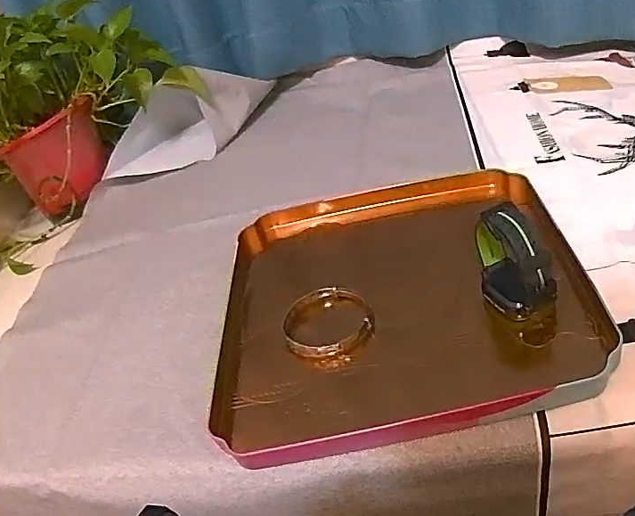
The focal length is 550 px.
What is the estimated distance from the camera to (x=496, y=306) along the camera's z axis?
1.121 ft

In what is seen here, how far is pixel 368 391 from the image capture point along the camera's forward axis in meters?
0.33

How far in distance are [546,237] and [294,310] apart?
0.647 feet

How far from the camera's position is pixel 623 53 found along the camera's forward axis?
27.73 inches

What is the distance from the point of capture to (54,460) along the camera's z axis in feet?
1.17

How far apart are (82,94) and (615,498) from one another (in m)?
0.73

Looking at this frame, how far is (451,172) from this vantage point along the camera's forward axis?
1.674 ft

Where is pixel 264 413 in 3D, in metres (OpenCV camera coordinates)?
(-0.034, 0.096, 0.334)

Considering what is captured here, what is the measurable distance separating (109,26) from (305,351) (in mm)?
496

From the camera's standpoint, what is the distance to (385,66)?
2.727ft

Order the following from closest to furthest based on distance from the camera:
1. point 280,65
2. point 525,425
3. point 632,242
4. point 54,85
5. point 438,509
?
point 525,425 < point 438,509 < point 632,242 < point 54,85 < point 280,65

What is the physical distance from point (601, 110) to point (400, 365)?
1.392 ft

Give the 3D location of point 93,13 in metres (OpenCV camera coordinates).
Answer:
(-0.351, -0.385, 0.742)

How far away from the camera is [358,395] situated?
326 millimetres

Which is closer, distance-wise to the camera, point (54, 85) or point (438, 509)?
point (438, 509)

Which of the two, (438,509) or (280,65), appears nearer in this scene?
(438,509)

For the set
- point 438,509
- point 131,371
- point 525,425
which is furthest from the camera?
point 131,371

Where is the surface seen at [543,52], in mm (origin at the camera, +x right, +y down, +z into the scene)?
(332, -331, 757)

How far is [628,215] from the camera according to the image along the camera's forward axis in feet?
1.28

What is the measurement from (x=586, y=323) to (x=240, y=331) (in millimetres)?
243

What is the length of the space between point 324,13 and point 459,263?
563mm

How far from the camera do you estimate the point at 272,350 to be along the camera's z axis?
1.246ft

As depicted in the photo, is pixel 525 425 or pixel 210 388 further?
pixel 210 388
